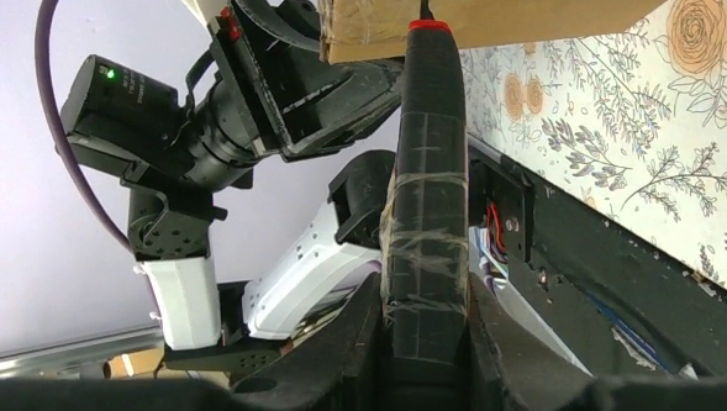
<question>How far is pixel (135, 368) from me, looking through this camera?</question>
<answer>857 mm.</answer>
<question>Now find how far pixel (459, 409) is from pixel (135, 368).</question>
<answer>870 mm.</answer>
<question>Please tell me whether pixel (443, 293) or pixel (536, 188) is farther from the camera.</question>
<answer>Pixel (536, 188).</answer>
<question>Is pixel (459, 409) at a shallower depth than pixel (62, 225)?</question>
<answer>Yes.</answer>
<question>depth from camera for pixel (312, 344)</question>
<answer>94 mm.</answer>
